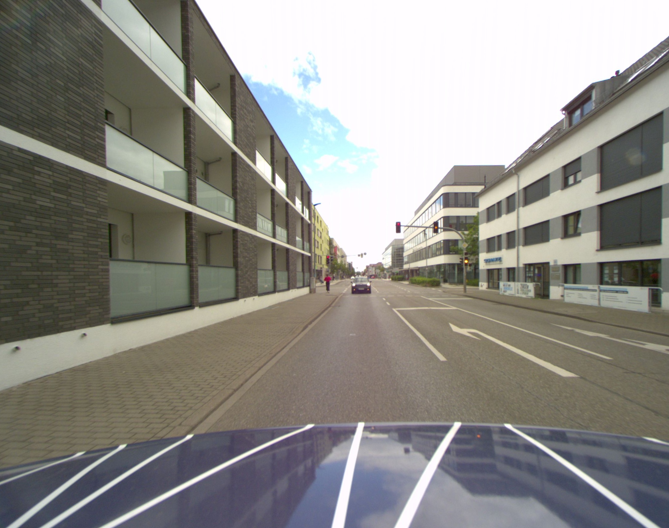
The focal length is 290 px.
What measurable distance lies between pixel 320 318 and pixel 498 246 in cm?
1845

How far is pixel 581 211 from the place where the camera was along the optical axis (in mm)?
13901

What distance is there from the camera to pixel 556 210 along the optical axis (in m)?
15.6

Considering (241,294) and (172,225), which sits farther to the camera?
(241,294)

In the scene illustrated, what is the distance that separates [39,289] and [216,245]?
772 centimetres

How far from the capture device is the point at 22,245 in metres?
4.50

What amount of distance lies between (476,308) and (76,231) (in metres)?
13.9

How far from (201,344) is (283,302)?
968 cm

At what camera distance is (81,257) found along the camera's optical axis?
532 centimetres

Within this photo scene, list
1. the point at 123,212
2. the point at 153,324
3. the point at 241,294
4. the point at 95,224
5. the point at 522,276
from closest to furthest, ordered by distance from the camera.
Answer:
the point at 95,224
the point at 153,324
the point at 123,212
the point at 241,294
the point at 522,276

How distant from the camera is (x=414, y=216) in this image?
6817 centimetres

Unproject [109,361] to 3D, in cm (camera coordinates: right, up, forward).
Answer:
(-418, -185, 572)

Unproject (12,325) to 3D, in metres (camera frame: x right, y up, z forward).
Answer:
(-4.36, -0.86, 4.32)

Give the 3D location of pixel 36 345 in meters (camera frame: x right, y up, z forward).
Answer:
(-4.30, -1.21, 4.56)

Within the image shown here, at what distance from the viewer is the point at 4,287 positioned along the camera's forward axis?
424 centimetres

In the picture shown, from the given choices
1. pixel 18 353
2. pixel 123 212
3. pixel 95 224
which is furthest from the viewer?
pixel 123 212

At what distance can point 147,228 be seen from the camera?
8542 millimetres

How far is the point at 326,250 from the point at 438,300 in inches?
2408

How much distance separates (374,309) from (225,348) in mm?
8327

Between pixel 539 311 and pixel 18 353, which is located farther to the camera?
pixel 539 311

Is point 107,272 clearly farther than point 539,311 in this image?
No

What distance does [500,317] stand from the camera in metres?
10.2

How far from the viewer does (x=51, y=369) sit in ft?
15.6
